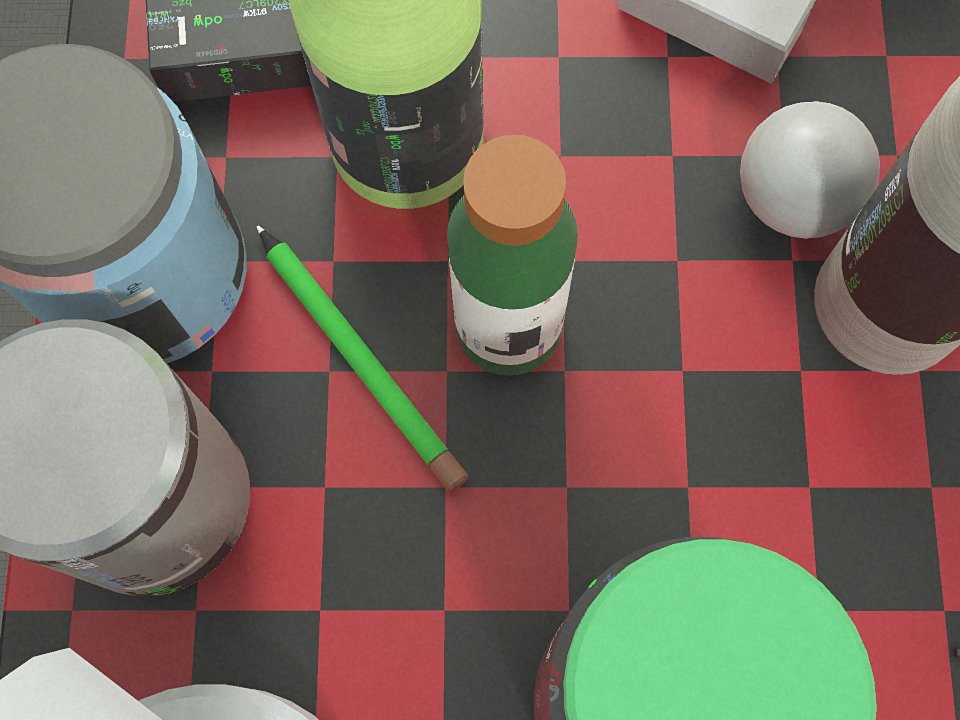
Along the optical axis, the ball at pixel [809, 169] lies beyond the jar at pixel [111, 202] by 6.9 centimetres.
Measured from the camera, the spot at [605, 463] is 47.2 centimetres away.
Measured from the camera, the bottle at pixel [511, 255] is 37.6 centimetres away.
